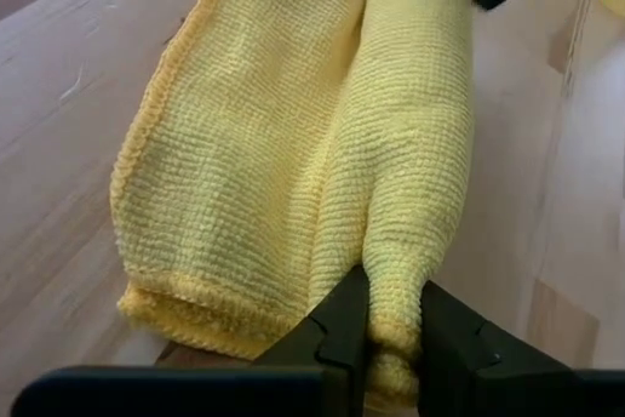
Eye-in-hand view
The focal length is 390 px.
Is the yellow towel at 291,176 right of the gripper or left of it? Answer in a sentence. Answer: The lateral correction needed for the yellow towel at 291,176 is to the left.
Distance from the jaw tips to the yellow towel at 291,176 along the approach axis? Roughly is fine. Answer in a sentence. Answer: Along the gripper's pointing direction, the yellow towel at 291,176 lies ahead of the fingertips by 2 cm.
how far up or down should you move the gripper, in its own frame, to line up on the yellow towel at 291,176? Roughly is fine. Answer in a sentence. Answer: In the end effector frame, the vertical misalignment between the approach axis and the yellow towel at 291,176 is 3 cm up.
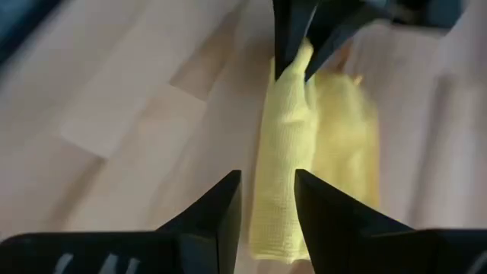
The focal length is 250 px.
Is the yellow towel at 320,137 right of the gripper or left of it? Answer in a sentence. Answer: The lateral correction needed for the yellow towel at 320,137 is to the right.
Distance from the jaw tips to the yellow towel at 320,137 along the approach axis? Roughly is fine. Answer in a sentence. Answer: Along the gripper's pointing direction, the yellow towel at 320,137 lies ahead of the fingertips by 7 cm.
